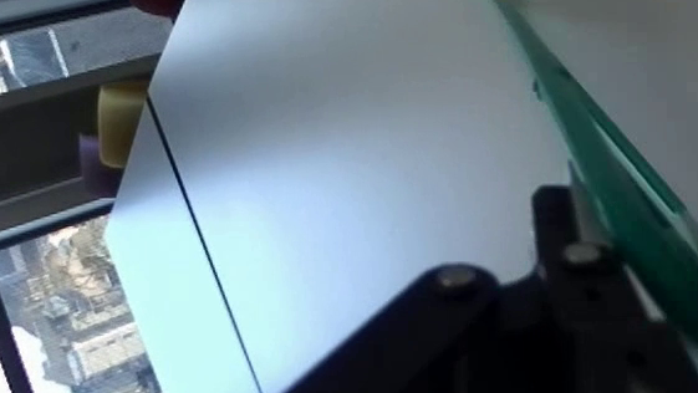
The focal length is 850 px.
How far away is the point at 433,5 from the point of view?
1.911 ft

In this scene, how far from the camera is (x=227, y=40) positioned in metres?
1.04

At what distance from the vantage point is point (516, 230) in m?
0.59

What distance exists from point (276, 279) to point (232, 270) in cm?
25.5

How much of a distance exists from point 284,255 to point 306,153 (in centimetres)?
25.0

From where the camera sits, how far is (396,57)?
662 millimetres

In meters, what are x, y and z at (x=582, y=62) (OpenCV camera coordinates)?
(0.130, -0.074, 0.457)

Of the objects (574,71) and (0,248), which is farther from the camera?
(0,248)

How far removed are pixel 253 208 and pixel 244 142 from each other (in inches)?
4.32

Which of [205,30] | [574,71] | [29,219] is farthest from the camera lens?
[29,219]

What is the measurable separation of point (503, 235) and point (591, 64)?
0.614 ft

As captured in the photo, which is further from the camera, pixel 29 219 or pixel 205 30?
pixel 29 219

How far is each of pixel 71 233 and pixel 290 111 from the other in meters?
2.64

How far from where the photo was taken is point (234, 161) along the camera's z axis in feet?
3.94

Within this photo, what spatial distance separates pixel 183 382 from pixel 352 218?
1672 millimetres

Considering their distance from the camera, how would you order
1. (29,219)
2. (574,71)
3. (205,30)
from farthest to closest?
(29,219) > (205,30) > (574,71)

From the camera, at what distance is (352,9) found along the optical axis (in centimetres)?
70.1

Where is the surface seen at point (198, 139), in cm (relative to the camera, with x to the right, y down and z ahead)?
(-22.2, -8.9, 134.4)

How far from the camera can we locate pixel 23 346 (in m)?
3.34

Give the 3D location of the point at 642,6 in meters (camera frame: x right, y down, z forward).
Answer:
(0.144, -0.093, 0.398)

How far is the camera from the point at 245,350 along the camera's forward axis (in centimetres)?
157.0

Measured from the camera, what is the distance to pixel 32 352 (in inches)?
131.65
